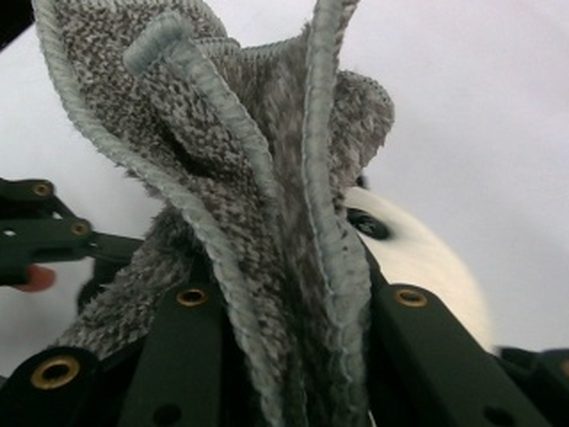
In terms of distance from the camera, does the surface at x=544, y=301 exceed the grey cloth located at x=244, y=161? Yes.
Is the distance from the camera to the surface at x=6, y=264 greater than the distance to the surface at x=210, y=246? Yes.
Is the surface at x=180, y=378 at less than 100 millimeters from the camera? Yes.
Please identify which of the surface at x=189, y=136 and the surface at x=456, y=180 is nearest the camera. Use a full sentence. Looking at the surface at x=189, y=136 and the surface at x=456, y=180, what sits nearer the lens is the surface at x=189, y=136.
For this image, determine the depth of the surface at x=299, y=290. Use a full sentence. The distance from the camera to the surface at x=299, y=290 is 77 millimeters.
